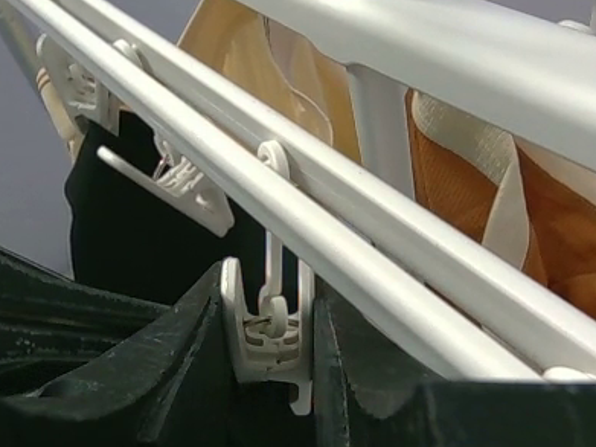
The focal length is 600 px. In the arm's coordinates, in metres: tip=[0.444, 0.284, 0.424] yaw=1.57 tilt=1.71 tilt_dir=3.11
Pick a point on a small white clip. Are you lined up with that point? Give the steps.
Small white clip: at (270, 345)
Where the gripper would land if lowered vertically: (272, 280)
Offset right in the image ≈ 0.000 m
Offset up in the image ≈ -0.019 m
Image right, in the arm's axes = (cos(yaw), sin(yaw)) = (cos(1.57), sin(1.57)) = (0.001, 1.000)
Image up, in the arm's axes = (-sin(yaw), cos(yaw)) = (-1.000, 0.001)
Move = offset right × image right + offset up × image up = 0.000 × (0.001, 1.000) + (-0.019) × (-1.000, 0.001) = (0.019, 0.000) m
New position = tip + move = (0.444, 0.284) + (0.019, 0.000) = (0.463, 0.284) m
Length of the move = √(0.019² + 0.000²) = 0.019 m
Lined up (within 0.02 m)? 0.019 < 0.02, so yes
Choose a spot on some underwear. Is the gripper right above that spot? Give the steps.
Underwear: at (137, 225)
Where the gripper would land if lowered vertically: (272, 280)
Offset right in the image ≈ -0.066 m
Offset up in the image ≈ 0.070 m
Image right, in the arm's axes = (cos(yaw), sin(yaw)) = (cos(1.57), sin(1.57)) = (0.001, 1.000)
Image up, in the arm's axes = (-sin(yaw), cos(yaw)) = (-1.000, 0.001)
Move = offset right × image right + offset up × image up = -0.066 × (0.001, 1.000) + 0.070 × (-1.000, 0.001) = (-0.070, -0.066) m
New position = tip + move = (0.444, 0.284) + (-0.070, -0.066) = (0.374, 0.218) m
Length of the move = √((-0.070)² + (-0.066)²) = 0.096 m
Lined up (within 0.02 m)? 0.096 ≥ 0.02, so no
